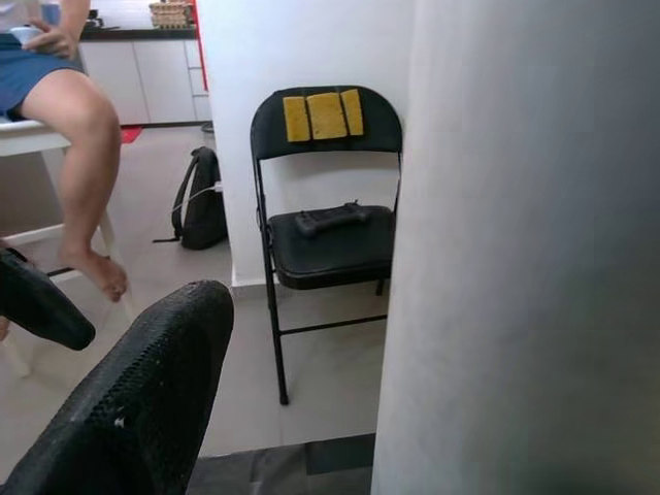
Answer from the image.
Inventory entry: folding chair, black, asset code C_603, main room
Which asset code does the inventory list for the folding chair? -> The folding chair's asset code is C_603.
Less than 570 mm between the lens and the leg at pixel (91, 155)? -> no
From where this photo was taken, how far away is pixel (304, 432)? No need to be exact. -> ~929 mm
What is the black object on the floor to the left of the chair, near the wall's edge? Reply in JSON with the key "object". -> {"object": "backpack"}
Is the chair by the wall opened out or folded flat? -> The chair is opened out, ready to sit on.
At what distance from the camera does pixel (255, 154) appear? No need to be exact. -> ~958 mm
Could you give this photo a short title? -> Black Chair Beside a White Wall
